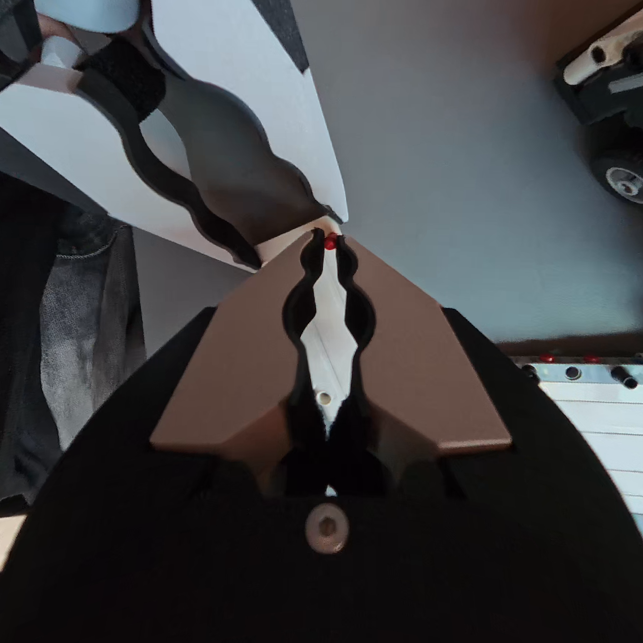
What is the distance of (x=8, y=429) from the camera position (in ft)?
0.87

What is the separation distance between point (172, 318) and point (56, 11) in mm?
126

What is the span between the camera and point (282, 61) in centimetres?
9.4

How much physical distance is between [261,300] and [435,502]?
0.06 metres

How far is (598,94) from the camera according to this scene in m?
0.10

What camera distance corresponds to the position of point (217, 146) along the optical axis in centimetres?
15.8

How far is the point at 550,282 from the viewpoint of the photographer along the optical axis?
15.0 centimetres

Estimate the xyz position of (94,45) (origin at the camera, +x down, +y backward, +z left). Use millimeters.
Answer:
(-122, -148, 99)

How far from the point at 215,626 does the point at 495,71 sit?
0.18m

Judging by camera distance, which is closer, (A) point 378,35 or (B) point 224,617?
(B) point 224,617

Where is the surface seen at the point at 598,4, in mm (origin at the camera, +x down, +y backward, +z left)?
(-118, -117, -102)

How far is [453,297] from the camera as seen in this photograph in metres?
0.16

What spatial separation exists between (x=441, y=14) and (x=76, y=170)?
14.3 centimetres

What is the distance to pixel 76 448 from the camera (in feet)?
0.22

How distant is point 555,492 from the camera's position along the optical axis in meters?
0.06

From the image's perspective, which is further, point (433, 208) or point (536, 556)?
point (433, 208)

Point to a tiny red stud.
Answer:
(329, 242)
